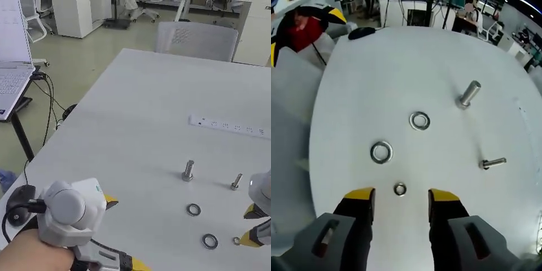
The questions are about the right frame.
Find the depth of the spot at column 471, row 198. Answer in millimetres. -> Estimated at 161 mm.
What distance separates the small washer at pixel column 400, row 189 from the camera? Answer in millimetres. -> 160 mm, roughly.
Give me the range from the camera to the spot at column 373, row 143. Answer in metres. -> It's roughly 0.180 m from the lens.
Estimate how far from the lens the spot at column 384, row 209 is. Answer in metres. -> 0.148 m from the camera.
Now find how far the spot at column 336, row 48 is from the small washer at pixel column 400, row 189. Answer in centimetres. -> Roughly 45.2 cm in a straight line.
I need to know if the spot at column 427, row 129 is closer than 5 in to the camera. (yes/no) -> No.
